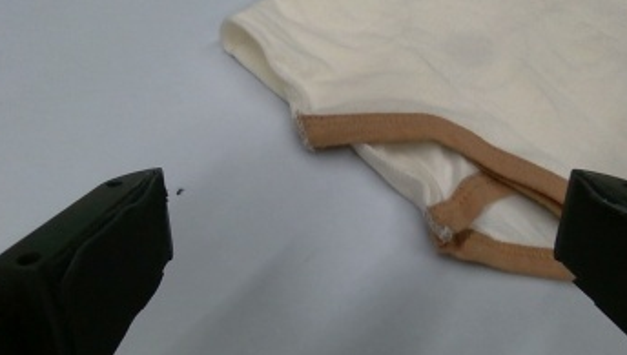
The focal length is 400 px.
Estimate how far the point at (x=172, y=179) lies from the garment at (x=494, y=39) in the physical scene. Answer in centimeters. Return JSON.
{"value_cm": 15.8}
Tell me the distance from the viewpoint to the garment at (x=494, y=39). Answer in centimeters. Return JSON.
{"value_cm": 18.5}
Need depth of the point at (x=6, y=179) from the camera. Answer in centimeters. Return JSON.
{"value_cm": 13.8}
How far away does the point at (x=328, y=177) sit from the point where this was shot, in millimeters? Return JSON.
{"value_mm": 144}
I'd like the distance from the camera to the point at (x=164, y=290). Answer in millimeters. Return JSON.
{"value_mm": 123}
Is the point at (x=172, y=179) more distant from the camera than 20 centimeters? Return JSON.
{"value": false}
